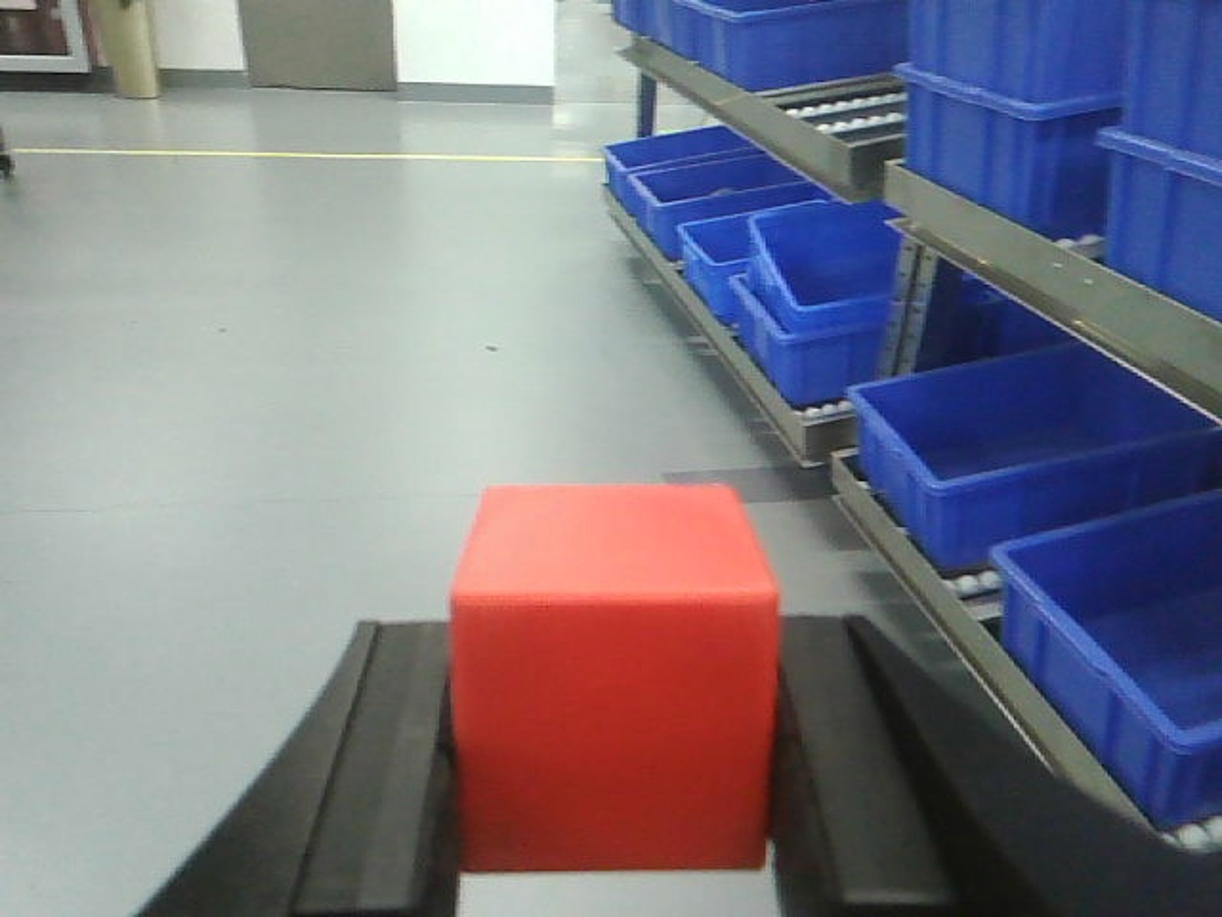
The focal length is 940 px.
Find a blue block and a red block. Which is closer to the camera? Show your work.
Blue block: pixel (1024, 161), depth ≈ 118.5 cm
Red block: pixel (617, 629), depth ≈ 9.3 cm
Depths: 9.3 < 118.5
Closer to the camera: red block
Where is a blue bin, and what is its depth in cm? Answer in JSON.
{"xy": [986, 453], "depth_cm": 167.1}
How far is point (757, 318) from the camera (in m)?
1.926
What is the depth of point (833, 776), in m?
0.089
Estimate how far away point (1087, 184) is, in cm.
119.4
